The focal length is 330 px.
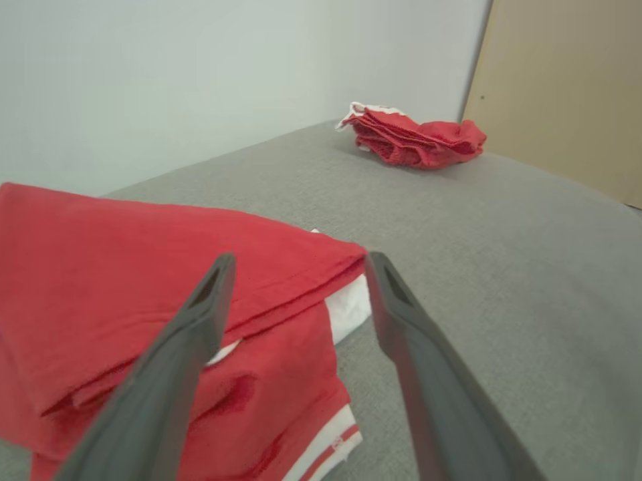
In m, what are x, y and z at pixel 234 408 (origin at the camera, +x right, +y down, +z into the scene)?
(-0.036, 0.071, 0.129)

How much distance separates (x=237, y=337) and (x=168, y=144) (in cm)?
49.7

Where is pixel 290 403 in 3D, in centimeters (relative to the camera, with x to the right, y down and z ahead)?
(-1.4, 7.5, 14.4)

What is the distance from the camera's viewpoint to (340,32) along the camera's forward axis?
70.4 centimetres

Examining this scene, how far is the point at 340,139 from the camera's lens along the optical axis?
48.6cm

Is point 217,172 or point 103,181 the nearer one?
point 217,172

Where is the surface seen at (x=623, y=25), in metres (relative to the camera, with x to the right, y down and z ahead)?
(0.794, -0.566, 0.864)

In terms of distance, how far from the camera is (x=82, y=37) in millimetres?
395

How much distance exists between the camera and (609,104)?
3.116 feet

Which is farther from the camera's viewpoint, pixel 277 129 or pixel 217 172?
pixel 277 129

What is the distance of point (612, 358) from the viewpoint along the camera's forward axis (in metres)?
0.23

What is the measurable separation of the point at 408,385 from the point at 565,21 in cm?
130.8

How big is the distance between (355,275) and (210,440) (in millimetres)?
117

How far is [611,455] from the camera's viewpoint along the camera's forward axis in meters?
0.17

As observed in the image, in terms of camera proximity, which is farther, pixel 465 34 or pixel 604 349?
pixel 465 34

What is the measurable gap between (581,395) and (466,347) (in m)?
0.07

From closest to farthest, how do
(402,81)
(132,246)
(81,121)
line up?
(132,246)
(81,121)
(402,81)

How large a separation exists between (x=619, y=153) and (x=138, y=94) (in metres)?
1.25

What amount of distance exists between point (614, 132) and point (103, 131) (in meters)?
1.28

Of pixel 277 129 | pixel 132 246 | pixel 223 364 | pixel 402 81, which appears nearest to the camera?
pixel 223 364

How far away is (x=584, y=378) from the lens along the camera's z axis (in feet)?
0.69

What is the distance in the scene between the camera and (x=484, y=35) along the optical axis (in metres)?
1.16

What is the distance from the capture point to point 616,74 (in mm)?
916
